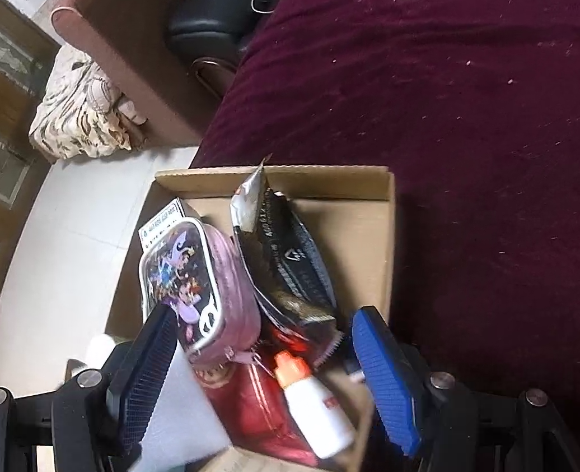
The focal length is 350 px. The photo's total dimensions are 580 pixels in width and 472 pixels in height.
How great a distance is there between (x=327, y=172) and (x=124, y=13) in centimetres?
118.7

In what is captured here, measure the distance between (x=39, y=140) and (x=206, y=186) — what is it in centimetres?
240.6

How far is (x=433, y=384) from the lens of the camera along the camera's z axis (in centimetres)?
7.8

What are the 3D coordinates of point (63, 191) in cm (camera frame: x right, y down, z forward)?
(-164.4, -31.2, 210.9)

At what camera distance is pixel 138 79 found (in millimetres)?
1125

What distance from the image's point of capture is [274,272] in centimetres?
20.4

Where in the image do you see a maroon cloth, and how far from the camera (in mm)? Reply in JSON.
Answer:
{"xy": [520, 170], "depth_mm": 213}

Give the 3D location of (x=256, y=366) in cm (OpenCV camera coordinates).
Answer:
(-2.0, 8.4, 20.9)

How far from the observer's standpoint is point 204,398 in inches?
7.26

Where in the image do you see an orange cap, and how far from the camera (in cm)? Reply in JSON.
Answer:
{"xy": [293, 370], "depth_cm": 20.6}

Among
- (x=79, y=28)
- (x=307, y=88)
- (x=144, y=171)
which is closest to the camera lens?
(x=307, y=88)

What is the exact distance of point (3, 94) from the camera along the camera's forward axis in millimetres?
1945

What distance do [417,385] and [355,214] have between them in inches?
7.36

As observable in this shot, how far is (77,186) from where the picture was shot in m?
2.028

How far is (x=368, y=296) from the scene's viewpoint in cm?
23.0

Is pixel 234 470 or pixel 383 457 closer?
pixel 234 470

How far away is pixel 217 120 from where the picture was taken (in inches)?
14.26

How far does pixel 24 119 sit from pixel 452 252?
10.653 ft

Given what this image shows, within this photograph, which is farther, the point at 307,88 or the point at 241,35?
the point at 241,35
